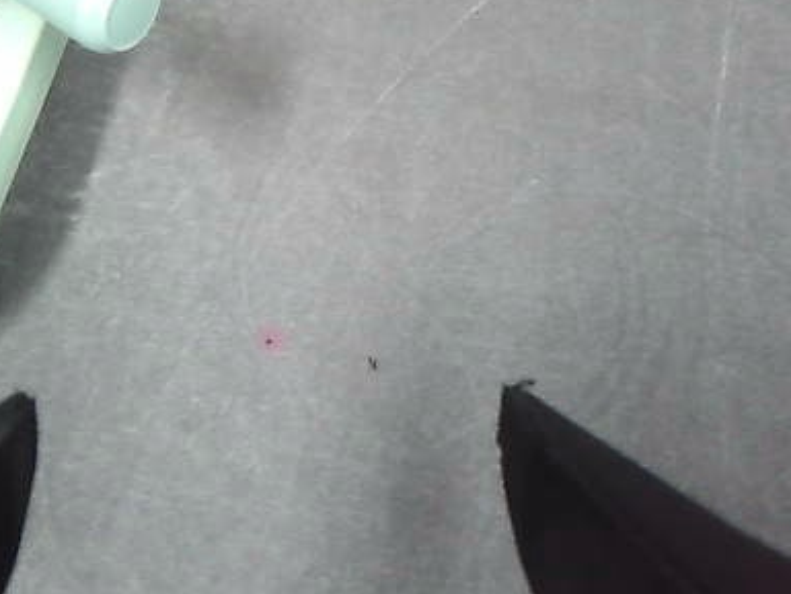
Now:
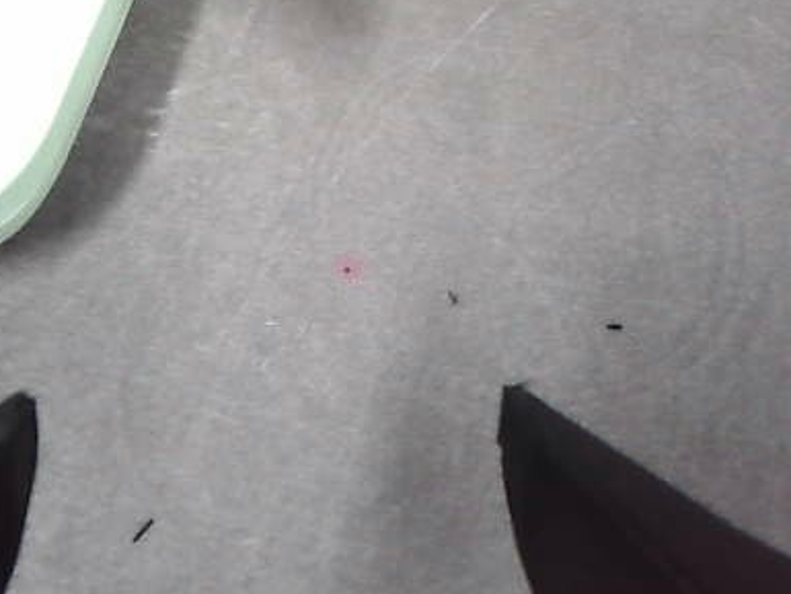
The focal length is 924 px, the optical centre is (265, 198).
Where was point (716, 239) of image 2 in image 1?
[619, 291]
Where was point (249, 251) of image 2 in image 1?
[172, 329]
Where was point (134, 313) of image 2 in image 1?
[59, 398]
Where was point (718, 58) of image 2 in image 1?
[612, 117]
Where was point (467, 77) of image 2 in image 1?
[378, 146]
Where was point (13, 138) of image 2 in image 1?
out of view
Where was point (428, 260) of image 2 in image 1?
[347, 327]
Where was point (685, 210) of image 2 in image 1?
[589, 265]
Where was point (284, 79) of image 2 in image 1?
[202, 156]
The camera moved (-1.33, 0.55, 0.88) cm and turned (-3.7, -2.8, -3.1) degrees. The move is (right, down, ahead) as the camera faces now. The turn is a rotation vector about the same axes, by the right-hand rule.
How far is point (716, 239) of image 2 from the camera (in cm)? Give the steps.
Same point in image 1: (619, 291)
Lens distortion: small
Corrected for the turn = (619, 291) rotated by (3.7, 2.8, 3.1) degrees = (666, 253)
Parallax in x = 666 - 716 = -50 px
Pixels from centre = 666 - 265 = 401 px
Depth = (focal length * move right - pixels from centre * move ahead) / parallax = (924 * (-1.33) - 401 * 0.88) / (-50) = (-1228.92 - 352.88) / (-50) = -1581.8 / (-50) = 31.6 cm
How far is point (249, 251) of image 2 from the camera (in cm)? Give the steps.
Same point in image 1: (172, 329)
Lens distortion: small
Corrected for the turn = (172, 329) rotated by (3.7, 2.8, 3.1) degrees = (213, 264)
Parallax in x = 213 - 249 = -36 px
Pixels from centre = 213 - 265 = -52 px
Depth = (focal length * move right - pixels from centre * move ahead) / parallax = (924 * (-1.33) - (-52) * 0.88) / (-36) = (-1228.92 - (-45.76)) / (-36) = -1183.16 / (-36) = 32.9 cm
